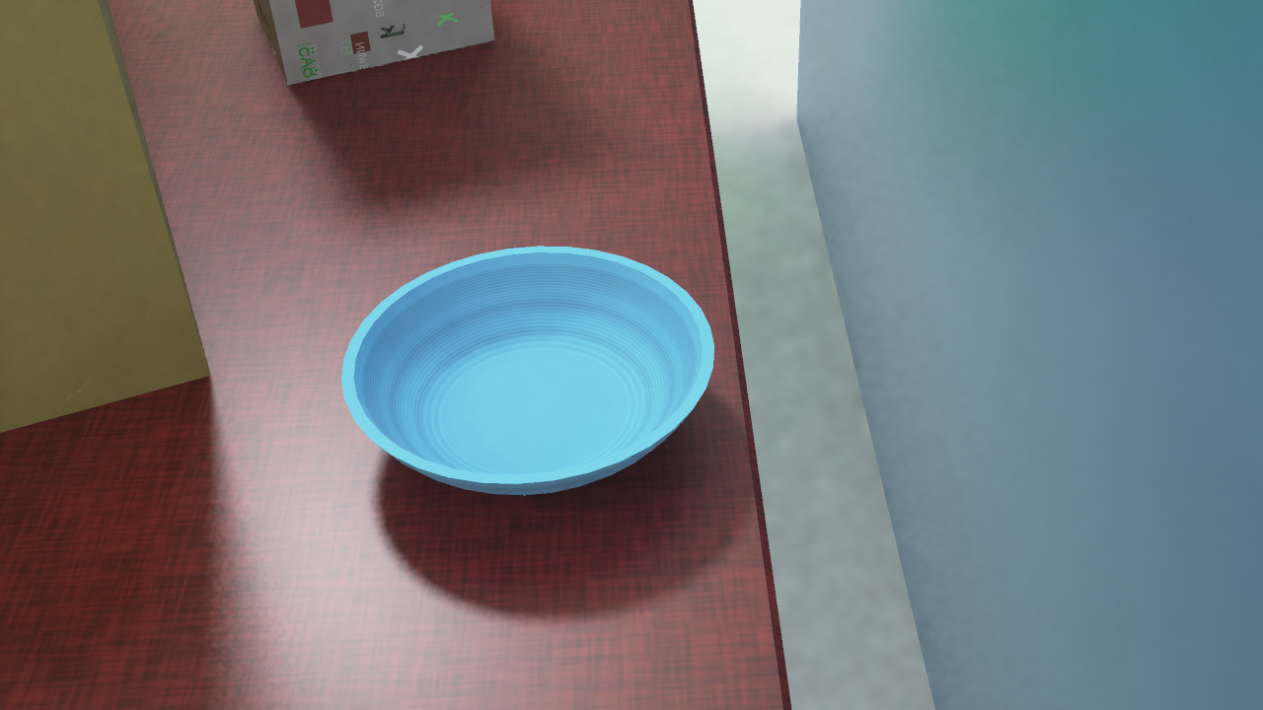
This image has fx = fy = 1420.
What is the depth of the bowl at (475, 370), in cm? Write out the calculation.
Real span ≈ 9.1 cm
Edges: (342, 370), (711, 370)
Span in the image = 711 - 342 = 369 px
Distance = focal length · real span / span in the image = 1420 · 9.1 / 369 = 35.0 cm
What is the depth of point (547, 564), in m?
0.327
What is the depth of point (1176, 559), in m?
0.593
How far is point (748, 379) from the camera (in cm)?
144.6
